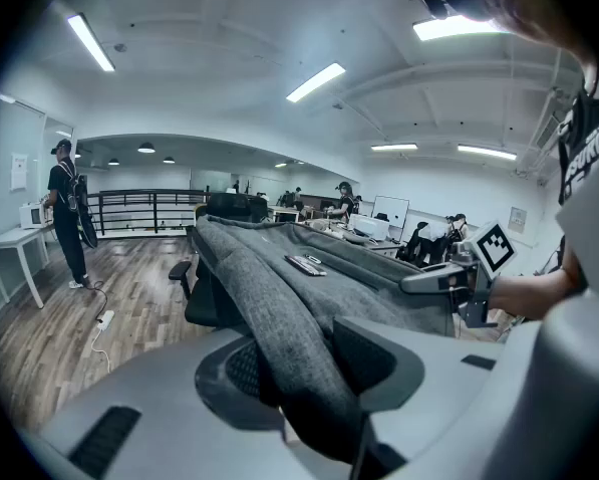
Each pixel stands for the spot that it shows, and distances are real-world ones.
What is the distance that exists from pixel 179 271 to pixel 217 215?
57.3 centimetres

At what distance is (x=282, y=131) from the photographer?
3.477 metres

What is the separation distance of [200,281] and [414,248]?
345.0cm

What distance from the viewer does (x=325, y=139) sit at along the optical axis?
413.9cm

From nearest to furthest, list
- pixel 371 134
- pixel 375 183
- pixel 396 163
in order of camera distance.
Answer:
pixel 371 134 < pixel 396 163 < pixel 375 183

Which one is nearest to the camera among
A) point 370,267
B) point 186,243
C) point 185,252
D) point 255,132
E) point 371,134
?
point 370,267

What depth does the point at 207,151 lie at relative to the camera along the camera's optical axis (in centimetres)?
424.4

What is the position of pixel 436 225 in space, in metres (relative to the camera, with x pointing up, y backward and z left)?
(0.257, -2.017, -2.347)

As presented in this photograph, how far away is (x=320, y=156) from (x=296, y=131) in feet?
3.534

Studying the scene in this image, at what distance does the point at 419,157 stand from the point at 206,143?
269.70 inches

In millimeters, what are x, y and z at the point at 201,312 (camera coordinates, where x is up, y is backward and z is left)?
(-409, -728, 560)

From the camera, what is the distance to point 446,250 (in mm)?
1991

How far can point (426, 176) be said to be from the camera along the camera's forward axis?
3504 mm

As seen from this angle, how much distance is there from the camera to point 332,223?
5.268 ft

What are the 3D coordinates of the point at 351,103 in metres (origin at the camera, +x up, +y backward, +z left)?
(2.968, -2.511, -1.091)

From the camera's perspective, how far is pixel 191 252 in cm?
247.2

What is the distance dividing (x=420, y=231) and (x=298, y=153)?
3.624 meters

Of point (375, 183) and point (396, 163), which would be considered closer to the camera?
point (396, 163)

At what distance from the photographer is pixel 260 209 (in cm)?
356.8

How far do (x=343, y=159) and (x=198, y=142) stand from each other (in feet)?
16.083

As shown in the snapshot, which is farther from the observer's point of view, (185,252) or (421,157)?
(421,157)

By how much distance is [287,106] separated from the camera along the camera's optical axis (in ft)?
10.558

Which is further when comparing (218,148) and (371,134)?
(218,148)
